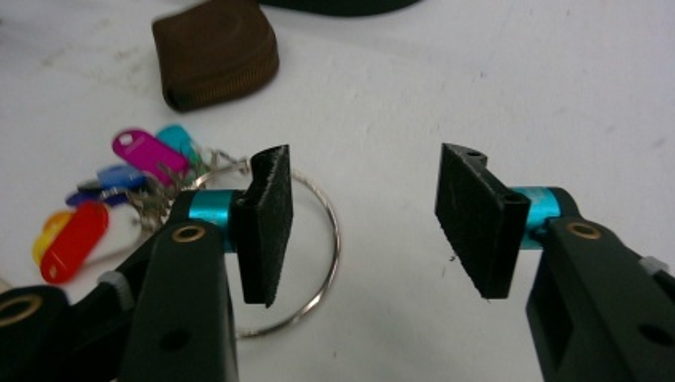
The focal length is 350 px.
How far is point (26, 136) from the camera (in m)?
0.249
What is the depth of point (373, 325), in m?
0.146
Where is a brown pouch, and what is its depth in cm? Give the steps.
Position in the image: (214, 40)
Edges: (159, 65), (275, 36)
Size in pixels = sqrt((275 - 159)^2 + (65 - 36)^2) = 120 px
Real size ≈ 8.1 cm
Depth = focal length * real size / size in pixels = 350 * 8.1 / 120 = 23.6 cm
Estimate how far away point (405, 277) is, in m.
0.156
